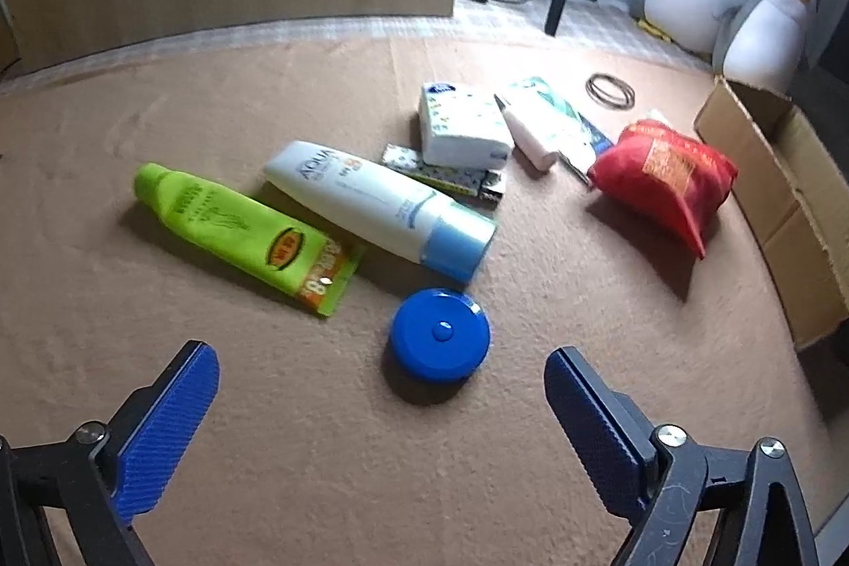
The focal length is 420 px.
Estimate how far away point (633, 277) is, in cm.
23.2
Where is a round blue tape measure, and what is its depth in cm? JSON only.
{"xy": [438, 334], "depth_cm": 19.7}
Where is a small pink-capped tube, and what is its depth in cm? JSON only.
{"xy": [528, 138], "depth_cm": 27.6}
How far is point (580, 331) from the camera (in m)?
0.212
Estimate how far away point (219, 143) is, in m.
0.285
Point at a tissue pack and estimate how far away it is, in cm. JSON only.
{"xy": [462, 125], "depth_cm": 24.8}
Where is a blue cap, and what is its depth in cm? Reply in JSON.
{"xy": [458, 248], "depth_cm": 21.1}
